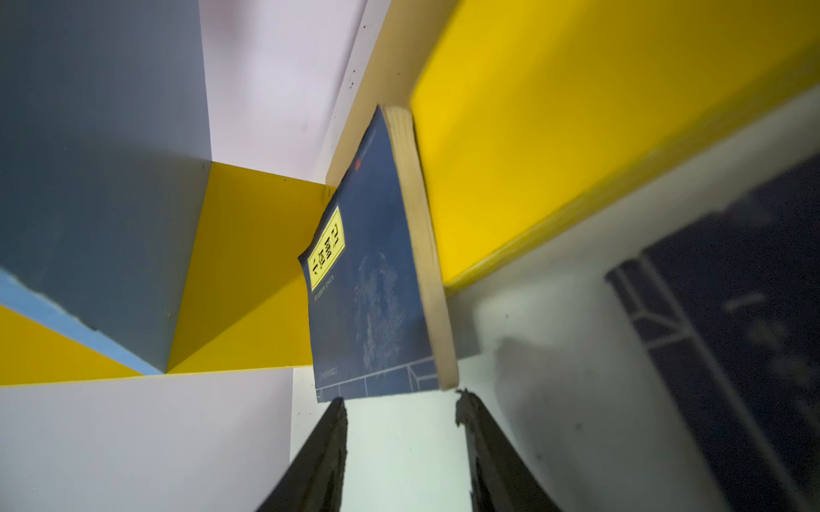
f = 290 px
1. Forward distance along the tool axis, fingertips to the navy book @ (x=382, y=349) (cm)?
Approx. 4.4cm
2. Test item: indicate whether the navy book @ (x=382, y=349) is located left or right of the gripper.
Left
